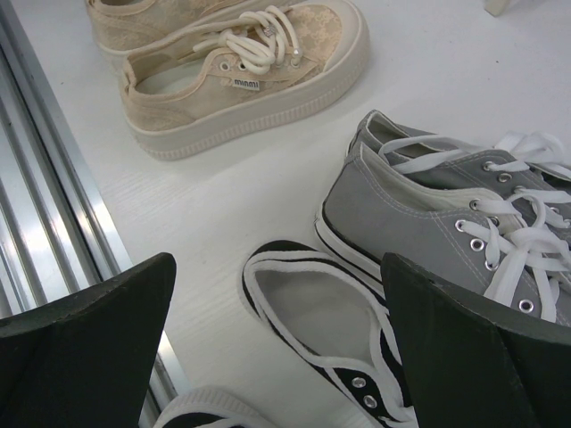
Measured from the fingertips, the beige shoe at (217, 82) is 7.9 in away.
The grey shoe at (467, 235) lies to the gripper's right.
The gap between the jaw tips and the black-and-white sneaker at (330, 316) is about 6.5 in.
From the look of it, the grey shoe at (467, 235) is 9.3 in from the camera.
